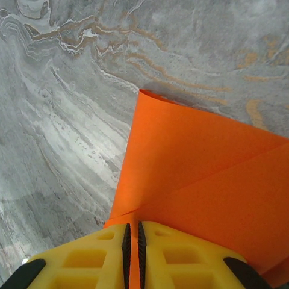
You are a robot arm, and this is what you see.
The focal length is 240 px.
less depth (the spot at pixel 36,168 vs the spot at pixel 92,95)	The spot at pixel 92,95
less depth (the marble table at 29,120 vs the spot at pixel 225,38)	The spot at pixel 225,38
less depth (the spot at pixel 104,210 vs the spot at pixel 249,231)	The spot at pixel 249,231
